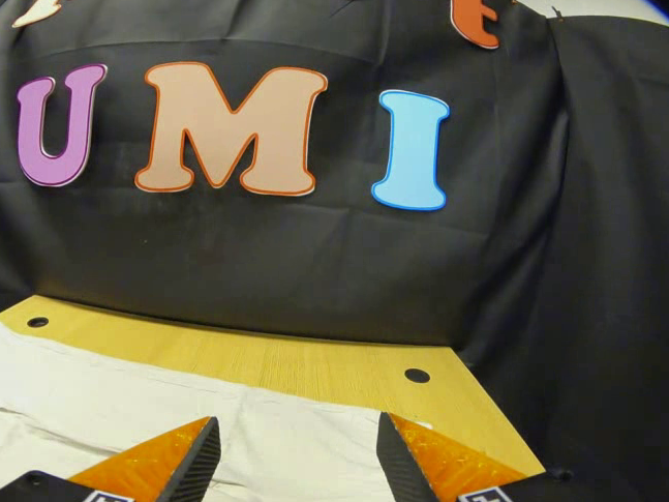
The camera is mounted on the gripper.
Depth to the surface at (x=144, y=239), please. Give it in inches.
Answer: Estimated at 24.0 inches.
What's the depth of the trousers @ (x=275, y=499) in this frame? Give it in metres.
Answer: About 0.262 metres.
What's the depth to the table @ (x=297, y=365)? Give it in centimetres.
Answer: It's about 60.3 centimetres away.
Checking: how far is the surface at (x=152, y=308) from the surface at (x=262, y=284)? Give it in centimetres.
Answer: Around 26.6 centimetres, point to point.
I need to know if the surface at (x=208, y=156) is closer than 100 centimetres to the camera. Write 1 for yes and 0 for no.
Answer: 1
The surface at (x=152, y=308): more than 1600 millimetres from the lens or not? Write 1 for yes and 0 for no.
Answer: 0
